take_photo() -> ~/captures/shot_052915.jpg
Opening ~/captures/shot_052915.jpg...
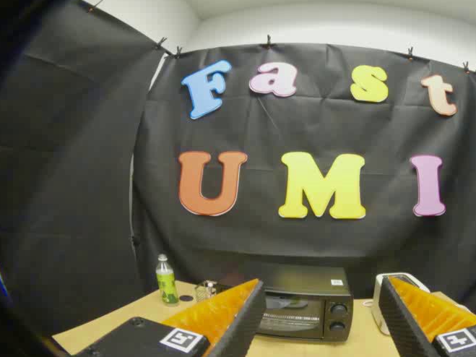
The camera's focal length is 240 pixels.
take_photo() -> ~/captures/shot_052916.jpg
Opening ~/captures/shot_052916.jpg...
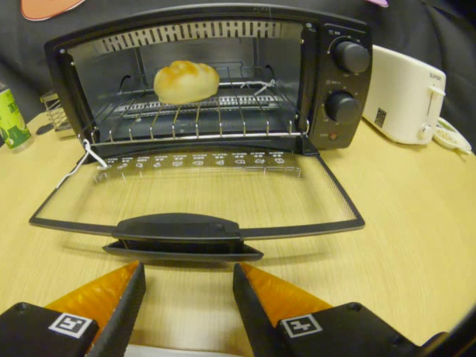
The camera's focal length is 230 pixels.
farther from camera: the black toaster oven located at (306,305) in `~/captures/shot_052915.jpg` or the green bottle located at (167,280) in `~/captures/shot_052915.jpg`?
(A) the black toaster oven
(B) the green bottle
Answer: B
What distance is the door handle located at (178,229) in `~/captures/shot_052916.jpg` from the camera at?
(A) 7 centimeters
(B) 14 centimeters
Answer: B
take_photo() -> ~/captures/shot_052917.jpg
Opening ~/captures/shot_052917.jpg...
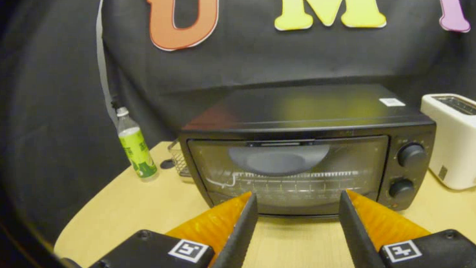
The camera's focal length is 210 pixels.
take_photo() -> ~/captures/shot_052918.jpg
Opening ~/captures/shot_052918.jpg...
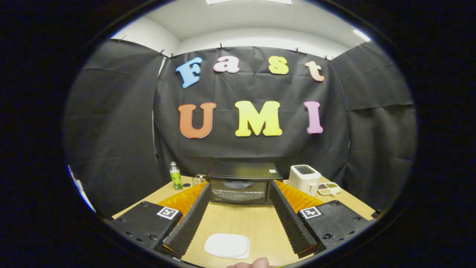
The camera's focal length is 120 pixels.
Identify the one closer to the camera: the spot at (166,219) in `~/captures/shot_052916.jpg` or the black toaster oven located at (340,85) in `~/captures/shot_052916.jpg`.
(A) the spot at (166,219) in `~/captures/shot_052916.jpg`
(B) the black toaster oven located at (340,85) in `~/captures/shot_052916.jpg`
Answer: A
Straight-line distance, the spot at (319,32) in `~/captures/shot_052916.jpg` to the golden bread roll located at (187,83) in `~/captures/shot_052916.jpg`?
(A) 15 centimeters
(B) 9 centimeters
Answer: A
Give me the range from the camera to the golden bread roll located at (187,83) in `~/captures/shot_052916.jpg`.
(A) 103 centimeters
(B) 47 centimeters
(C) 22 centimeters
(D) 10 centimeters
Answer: C
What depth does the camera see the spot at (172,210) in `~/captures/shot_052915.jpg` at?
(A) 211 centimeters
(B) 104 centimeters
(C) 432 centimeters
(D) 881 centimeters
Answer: B
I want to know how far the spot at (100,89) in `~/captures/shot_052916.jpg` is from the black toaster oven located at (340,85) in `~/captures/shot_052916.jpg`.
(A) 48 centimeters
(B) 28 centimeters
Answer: B
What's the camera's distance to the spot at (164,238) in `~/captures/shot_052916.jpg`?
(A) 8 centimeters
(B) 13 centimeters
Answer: B
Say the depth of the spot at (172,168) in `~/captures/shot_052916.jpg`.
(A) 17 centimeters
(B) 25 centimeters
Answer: B
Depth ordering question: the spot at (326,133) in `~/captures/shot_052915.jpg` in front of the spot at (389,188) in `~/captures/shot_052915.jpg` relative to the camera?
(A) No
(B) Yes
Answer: A
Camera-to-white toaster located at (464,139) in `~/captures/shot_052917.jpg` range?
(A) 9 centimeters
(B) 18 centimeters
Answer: B
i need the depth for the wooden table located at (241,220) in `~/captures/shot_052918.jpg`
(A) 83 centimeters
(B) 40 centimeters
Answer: B
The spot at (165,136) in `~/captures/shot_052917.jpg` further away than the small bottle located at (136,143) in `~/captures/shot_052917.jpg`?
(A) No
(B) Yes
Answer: B
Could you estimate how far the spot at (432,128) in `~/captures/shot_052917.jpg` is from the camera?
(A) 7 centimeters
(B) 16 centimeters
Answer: B
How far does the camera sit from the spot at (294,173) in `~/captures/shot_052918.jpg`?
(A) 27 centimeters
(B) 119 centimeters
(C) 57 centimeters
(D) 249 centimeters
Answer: C
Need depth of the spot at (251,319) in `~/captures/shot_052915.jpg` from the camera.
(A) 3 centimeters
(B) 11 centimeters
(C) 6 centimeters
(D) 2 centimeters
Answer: B
